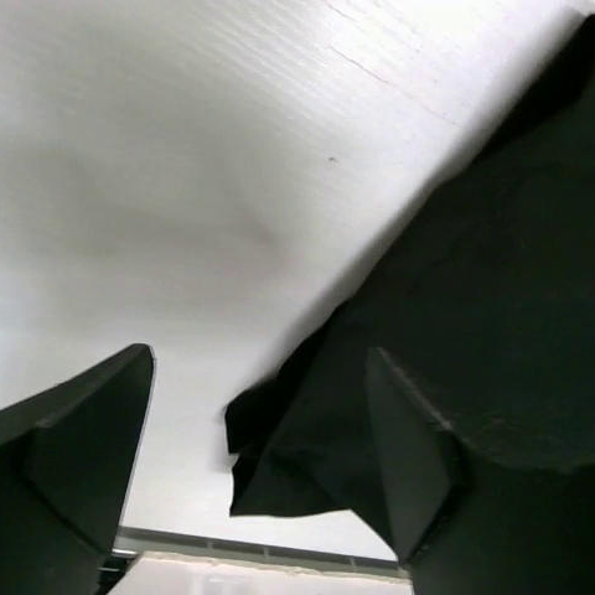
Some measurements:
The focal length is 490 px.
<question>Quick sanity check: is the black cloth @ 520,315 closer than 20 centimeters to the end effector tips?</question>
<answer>Yep</answer>
